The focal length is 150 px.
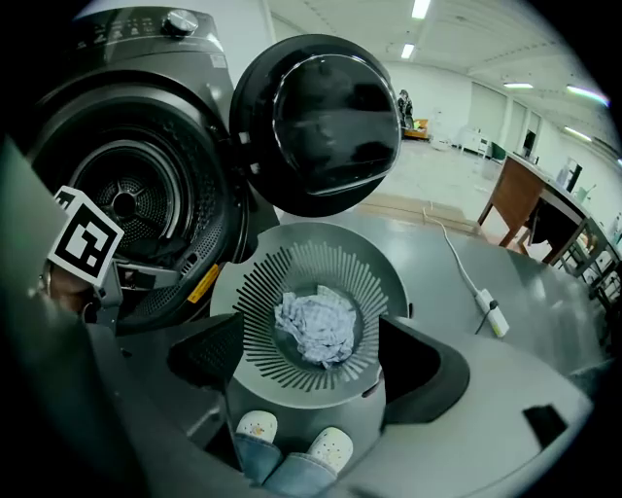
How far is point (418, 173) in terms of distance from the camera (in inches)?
68.54

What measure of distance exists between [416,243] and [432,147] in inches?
188.07

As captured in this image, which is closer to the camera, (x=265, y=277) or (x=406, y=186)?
(x=265, y=277)

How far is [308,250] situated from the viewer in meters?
0.401

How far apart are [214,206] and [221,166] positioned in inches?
3.96

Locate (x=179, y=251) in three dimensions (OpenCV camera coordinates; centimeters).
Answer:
(-30.1, 1.2, 26.8)

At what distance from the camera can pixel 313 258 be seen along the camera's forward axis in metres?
0.423

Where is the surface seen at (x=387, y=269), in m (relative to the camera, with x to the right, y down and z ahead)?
(0.138, 0.042, 0.244)

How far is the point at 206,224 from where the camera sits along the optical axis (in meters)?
0.316

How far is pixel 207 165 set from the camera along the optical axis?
0.810 ft

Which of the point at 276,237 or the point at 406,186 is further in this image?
the point at 406,186

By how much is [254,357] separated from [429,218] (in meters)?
1.175

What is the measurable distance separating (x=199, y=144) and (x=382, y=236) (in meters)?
0.724

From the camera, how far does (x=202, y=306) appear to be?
276 millimetres

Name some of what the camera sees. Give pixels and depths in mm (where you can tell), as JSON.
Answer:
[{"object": "cloth", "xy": [317, 325], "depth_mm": 375}, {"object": "wooden table", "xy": [519, 199]}]

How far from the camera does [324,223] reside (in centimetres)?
32.3

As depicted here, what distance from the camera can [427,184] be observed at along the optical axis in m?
1.504

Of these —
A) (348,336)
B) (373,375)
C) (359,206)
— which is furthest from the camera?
(359,206)
